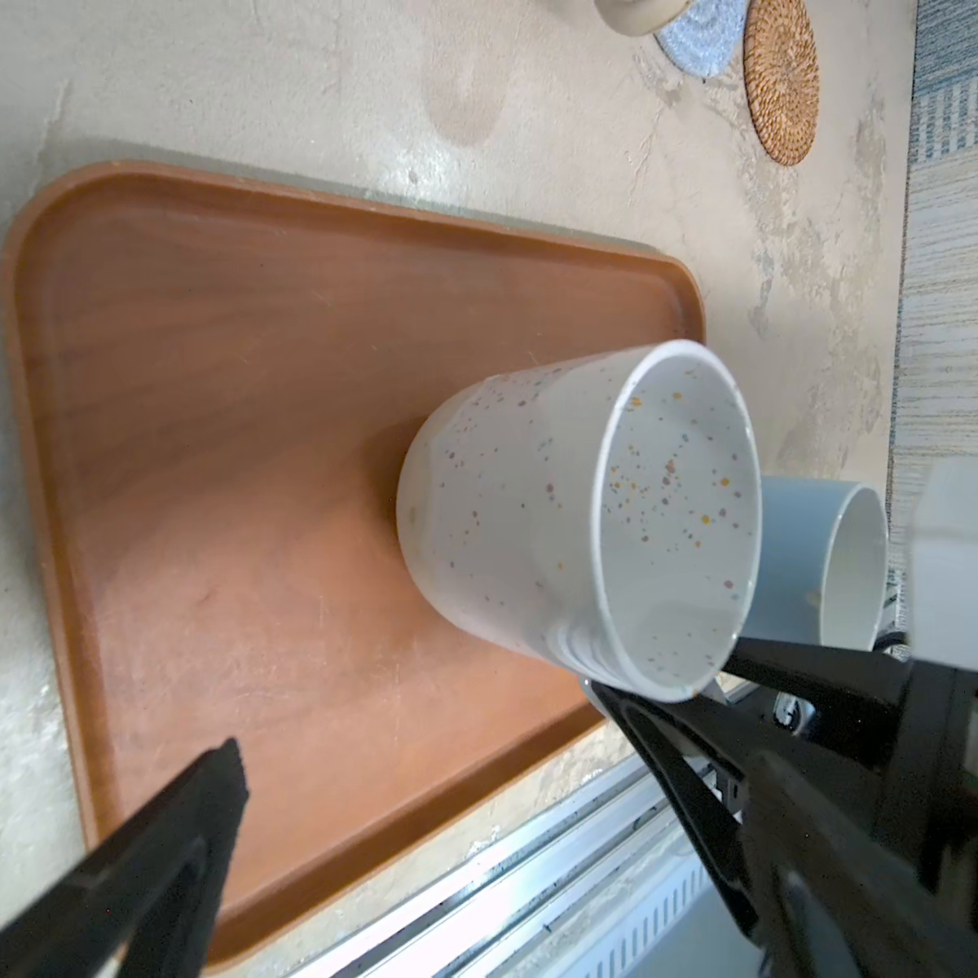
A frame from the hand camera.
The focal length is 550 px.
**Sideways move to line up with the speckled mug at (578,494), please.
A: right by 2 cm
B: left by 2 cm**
A

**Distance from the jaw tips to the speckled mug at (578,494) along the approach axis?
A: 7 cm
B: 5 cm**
B

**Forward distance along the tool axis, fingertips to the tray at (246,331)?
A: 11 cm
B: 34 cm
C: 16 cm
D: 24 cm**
A

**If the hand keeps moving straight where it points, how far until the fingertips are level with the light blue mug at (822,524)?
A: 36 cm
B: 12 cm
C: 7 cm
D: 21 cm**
B

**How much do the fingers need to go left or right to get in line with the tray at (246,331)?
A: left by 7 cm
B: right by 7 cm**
A

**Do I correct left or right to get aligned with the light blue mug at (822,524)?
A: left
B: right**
B

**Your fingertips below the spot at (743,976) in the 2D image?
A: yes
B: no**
B

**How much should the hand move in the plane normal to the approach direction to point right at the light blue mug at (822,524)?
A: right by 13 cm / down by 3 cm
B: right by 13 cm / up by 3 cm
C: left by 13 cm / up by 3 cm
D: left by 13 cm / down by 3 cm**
A

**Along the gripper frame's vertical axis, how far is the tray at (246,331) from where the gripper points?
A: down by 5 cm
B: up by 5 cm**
B

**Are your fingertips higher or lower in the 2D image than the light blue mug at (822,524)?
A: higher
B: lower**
B

